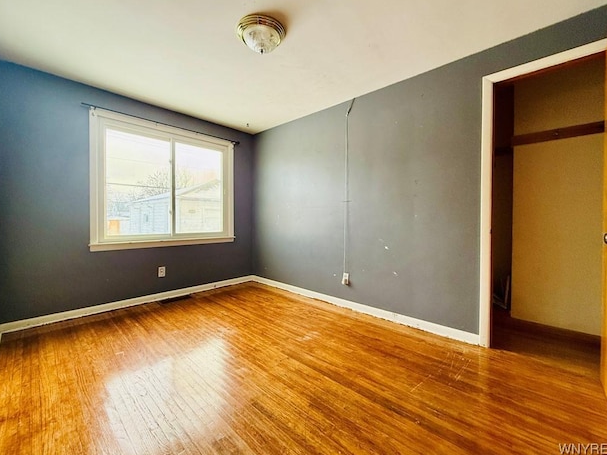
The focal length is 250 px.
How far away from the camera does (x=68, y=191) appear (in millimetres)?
2619

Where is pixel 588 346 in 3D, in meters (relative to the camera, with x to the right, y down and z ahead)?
(2.36, 0.98, 2.13)

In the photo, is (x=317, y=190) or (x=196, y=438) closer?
(x=196, y=438)

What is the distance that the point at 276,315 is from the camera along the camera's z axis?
284 cm

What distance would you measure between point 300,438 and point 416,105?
278 centimetres

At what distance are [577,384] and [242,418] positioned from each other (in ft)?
6.82

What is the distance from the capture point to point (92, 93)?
2729 millimetres

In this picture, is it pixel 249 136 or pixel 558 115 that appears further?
pixel 249 136

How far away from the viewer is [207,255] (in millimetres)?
3793

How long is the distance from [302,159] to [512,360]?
3013 mm

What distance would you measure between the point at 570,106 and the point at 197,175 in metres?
4.23

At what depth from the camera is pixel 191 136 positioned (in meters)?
3.55

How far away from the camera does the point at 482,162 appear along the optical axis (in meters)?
2.11

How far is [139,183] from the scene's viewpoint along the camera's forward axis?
312 cm

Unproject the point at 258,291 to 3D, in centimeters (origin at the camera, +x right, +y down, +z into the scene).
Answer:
(-66, 93, 376)

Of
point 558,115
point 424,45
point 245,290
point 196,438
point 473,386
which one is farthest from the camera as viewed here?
point 245,290

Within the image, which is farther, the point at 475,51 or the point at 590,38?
the point at 475,51

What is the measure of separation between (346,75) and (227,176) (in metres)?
2.33

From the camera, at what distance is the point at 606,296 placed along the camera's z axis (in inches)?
62.0

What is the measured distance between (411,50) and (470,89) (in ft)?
2.01

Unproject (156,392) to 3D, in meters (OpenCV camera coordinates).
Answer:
(-0.90, 1.01, 1.59)

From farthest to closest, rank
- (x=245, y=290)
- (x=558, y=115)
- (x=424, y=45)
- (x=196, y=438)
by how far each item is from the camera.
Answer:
(x=245, y=290) → (x=558, y=115) → (x=424, y=45) → (x=196, y=438)

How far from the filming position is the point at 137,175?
10.2ft
